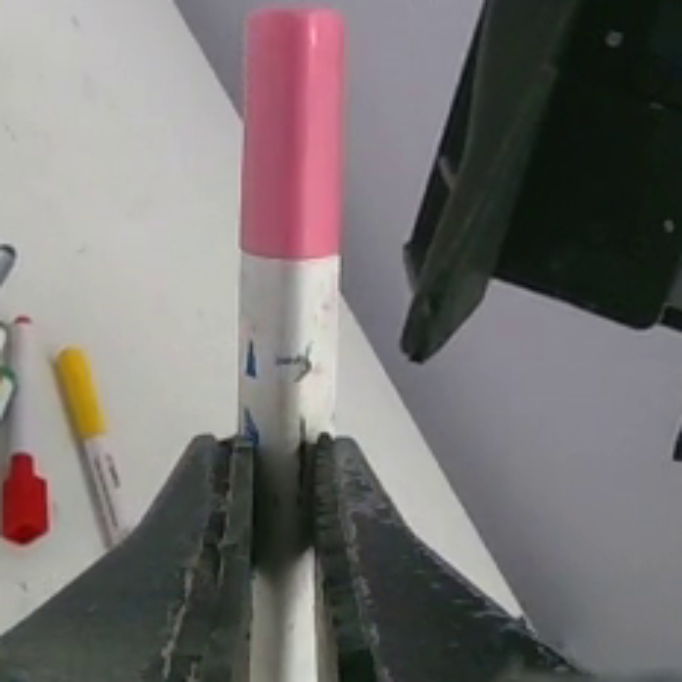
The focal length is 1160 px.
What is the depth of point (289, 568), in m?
0.151
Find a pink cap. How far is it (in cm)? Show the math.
Pixel: (295, 48)
Opposite edges: (292, 10), (292, 257)
Span in the image = 257 - 10 = 247 px
Actual span ≈ 2.9 cm
Depth = focal length · actual span / span in the image = 1160 · 2.9 / 247 = 13.6 cm
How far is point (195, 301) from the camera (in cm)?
63.1
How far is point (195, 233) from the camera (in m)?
0.674
